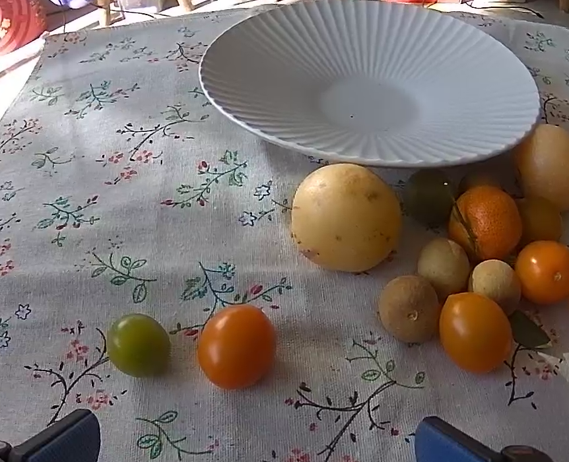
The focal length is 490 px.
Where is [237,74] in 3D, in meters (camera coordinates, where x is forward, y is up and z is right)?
(0.237, 0.079, -0.023)

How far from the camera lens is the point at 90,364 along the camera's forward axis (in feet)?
0.52

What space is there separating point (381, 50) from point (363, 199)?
14.7 centimetres

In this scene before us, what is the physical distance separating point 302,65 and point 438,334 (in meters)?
0.17

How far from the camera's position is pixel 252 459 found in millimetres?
136

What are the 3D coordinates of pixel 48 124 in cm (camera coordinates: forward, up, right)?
(25.8, 6.6, -13.5)

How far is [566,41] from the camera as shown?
0.32 meters

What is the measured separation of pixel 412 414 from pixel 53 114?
250 mm

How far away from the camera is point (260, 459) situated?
0.14 m

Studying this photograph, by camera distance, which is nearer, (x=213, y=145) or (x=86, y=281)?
(x=86, y=281)

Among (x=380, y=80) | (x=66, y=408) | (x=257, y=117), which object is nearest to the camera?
(x=66, y=408)

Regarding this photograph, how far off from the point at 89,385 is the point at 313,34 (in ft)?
0.73

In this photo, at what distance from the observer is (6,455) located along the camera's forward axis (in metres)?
0.08

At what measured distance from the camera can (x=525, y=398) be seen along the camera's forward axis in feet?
0.48

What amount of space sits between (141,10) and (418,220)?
3.099 feet

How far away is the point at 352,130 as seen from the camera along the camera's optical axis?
229mm

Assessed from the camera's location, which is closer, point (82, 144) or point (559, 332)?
point (559, 332)

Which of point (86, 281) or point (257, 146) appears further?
point (257, 146)

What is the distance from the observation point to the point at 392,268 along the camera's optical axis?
18.3cm

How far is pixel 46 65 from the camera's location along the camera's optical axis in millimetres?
308

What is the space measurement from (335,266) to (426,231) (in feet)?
0.15

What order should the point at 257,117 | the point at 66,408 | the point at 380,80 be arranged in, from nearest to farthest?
the point at 66,408, the point at 257,117, the point at 380,80

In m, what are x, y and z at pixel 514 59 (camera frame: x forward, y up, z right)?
(0.232, 0.095, 0.122)
